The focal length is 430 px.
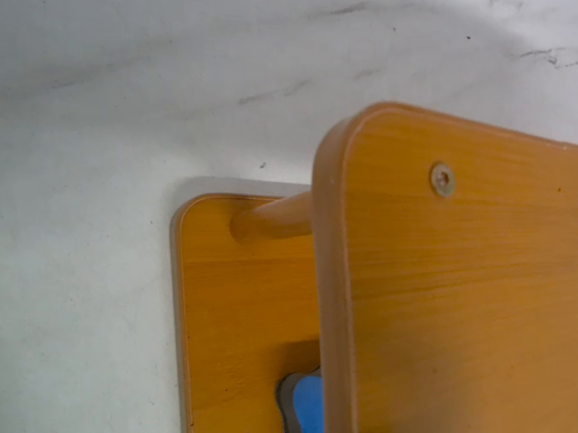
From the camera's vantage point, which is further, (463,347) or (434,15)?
(434,15)

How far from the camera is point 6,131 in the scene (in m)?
0.20

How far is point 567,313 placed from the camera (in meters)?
0.12

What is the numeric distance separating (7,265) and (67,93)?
0.222 ft

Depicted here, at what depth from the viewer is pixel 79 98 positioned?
208 mm

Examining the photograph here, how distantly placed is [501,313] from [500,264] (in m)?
0.01

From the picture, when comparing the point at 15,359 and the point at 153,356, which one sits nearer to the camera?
the point at 15,359

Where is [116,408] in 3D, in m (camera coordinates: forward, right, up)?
(0.198, -0.070, -0.077)

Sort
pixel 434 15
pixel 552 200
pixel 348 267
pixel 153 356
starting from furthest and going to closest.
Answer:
pixel 434 15, pixel 153 356, pixel 552 200, pixel 348 267

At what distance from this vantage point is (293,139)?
251mm

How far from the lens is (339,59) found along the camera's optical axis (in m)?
0.27

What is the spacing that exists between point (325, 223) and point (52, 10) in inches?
6.72

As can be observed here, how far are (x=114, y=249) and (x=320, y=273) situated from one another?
0.455 feet

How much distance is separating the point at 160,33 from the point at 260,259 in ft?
0.35

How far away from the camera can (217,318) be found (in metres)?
0.21

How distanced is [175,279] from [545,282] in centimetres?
15.8

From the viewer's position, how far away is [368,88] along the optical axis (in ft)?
0.92

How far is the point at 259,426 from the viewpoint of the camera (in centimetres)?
21.5

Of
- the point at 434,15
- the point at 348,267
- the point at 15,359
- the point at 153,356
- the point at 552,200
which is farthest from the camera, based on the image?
the point at 434,15

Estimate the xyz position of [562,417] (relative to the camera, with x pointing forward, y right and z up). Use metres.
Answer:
(0.117, 0.085, -0.059)

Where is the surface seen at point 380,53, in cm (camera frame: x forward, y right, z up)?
(28.8, 6.2, 9.8)

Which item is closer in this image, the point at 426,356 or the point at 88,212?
the point at 426,356

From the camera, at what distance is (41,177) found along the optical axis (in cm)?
19.8
